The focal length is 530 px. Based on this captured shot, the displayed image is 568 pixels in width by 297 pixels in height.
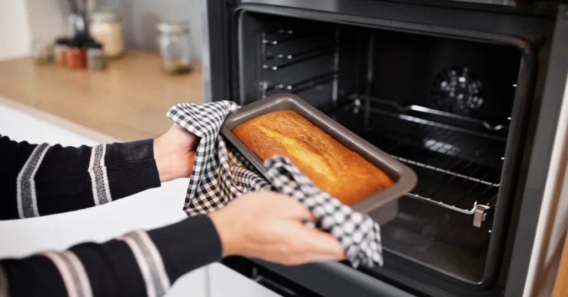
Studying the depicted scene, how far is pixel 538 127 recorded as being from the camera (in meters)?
0.73

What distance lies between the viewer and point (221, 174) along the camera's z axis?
2.84 feet

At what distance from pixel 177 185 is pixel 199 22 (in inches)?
34.8

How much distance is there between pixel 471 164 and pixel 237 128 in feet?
2.01

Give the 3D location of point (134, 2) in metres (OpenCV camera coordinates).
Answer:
(-0.60, -0.59, 2.11)

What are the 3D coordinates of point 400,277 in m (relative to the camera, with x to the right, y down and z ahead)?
(0.22, 0.24, 0.97)

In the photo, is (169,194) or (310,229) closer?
(310,229)

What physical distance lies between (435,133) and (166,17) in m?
1.19

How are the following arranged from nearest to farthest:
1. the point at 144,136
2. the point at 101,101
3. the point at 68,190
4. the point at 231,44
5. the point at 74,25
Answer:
1. the point at 68,190
2. the point at 231,44
3. the point at 144,136
4. the point at 101,101
5. the point at 74,25

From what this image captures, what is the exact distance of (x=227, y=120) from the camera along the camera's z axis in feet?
3.01

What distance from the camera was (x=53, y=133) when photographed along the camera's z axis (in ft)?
4.84

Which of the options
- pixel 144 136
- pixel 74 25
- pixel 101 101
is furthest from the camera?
pixel 74 25

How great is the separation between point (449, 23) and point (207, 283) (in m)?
0.85

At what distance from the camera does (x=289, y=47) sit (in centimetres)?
121

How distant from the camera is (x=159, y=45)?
205cm

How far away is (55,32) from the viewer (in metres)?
2.16

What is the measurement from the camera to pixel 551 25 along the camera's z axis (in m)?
0.71

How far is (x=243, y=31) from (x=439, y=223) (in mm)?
575

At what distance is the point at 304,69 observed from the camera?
4.08ft

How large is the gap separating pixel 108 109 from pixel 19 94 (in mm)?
340

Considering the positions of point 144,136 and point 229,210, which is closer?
point 229,210

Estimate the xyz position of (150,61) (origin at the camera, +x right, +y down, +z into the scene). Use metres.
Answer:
(-0.51, -0.33, 2.00)

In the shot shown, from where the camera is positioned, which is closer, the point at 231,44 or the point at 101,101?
the point at 231,44
